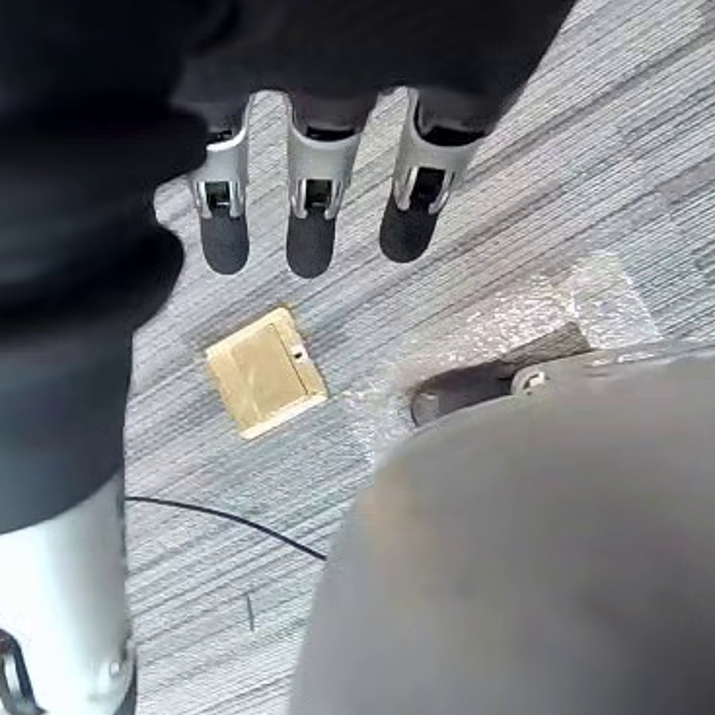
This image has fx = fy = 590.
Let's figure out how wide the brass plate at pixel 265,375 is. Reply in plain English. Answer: To fit around the brass plate at pixel 265,375, the fingers should spread 10.8 centimetres.
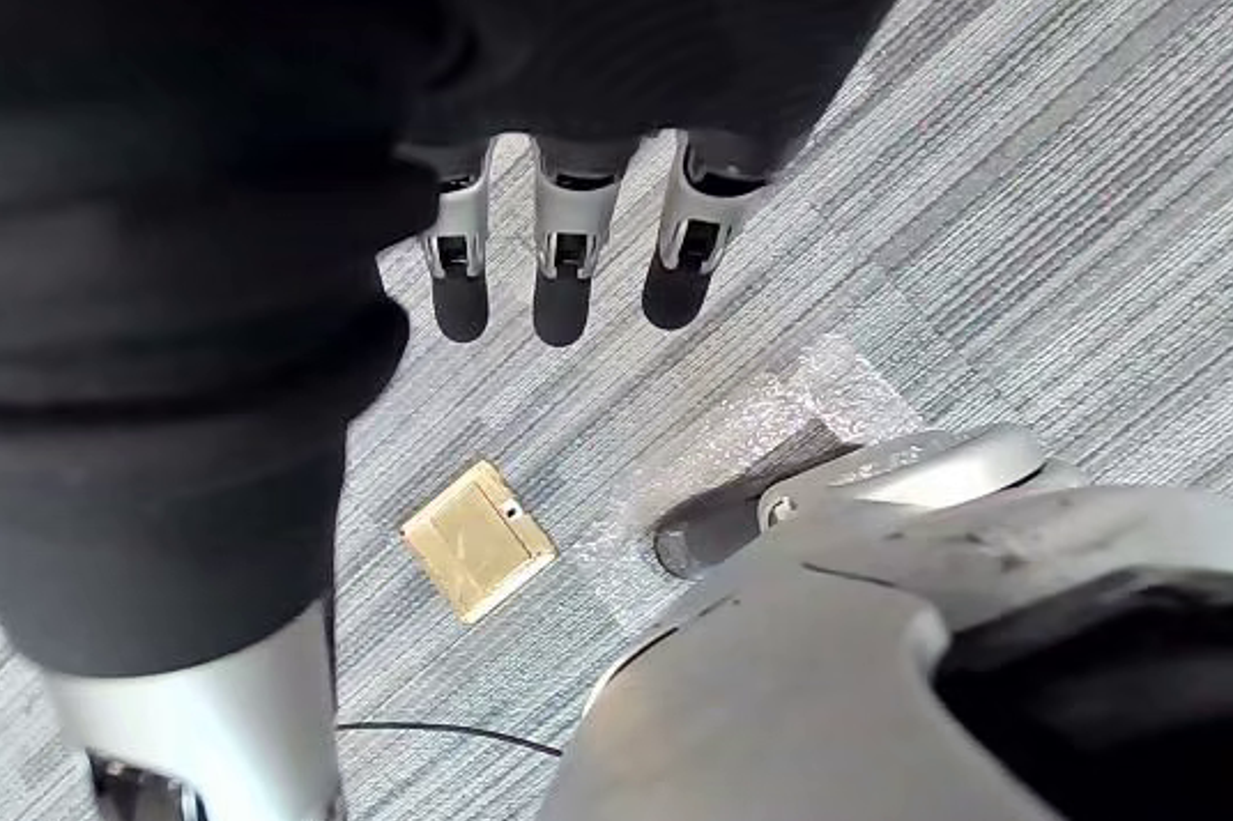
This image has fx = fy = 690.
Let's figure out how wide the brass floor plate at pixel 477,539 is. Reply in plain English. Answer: To fit around the brass floor plate at pixel 477,539, the fingers should spread 10.5 centimetres.
